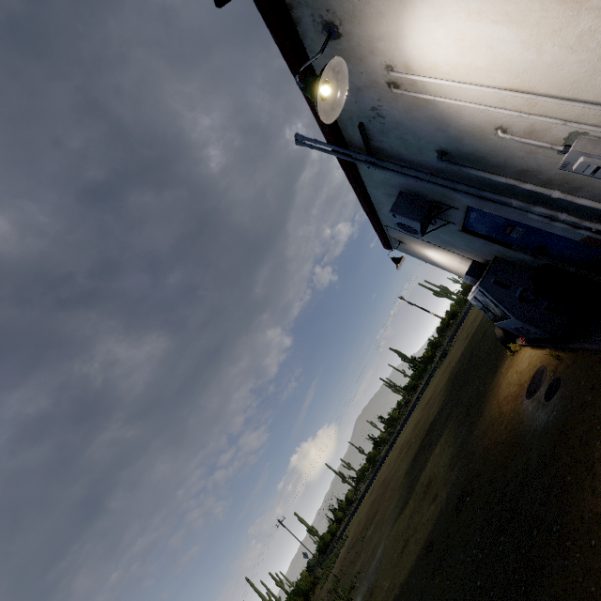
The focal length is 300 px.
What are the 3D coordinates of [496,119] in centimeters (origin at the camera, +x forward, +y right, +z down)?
(260, 169, -156)

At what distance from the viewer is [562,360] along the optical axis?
16.0 ft

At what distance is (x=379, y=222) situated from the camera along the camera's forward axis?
7203 mm

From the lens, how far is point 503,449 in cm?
544

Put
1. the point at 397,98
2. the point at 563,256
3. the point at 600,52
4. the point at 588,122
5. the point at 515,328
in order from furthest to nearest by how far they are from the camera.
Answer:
the point at 515,328
the point at 563,256
the point at 397,98
the point at 588,122
the point at 600,52

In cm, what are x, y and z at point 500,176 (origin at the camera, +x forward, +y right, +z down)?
(315, 210, -130)

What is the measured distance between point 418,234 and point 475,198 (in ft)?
4.92

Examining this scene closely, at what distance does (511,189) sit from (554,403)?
322cm

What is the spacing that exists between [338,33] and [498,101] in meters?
1.45

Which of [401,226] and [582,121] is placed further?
[401,226]

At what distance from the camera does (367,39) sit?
8.14 feet

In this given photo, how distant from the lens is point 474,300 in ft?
22.3

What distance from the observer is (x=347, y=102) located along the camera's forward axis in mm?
3430

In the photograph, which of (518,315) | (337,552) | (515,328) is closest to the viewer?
(518,315)

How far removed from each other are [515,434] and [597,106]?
5.19 m

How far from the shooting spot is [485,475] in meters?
5.73

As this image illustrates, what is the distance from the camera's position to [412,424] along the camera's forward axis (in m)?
24.4

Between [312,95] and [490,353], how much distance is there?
11.8 m

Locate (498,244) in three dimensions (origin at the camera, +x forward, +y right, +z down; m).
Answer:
(5.09, 3.35, -0.95)

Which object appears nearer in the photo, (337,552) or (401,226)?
(401,226)

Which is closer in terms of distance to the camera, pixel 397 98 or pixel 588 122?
pixel 588 122

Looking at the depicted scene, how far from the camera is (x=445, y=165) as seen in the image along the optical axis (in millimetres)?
3391

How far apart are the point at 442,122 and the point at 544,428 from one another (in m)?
4.36
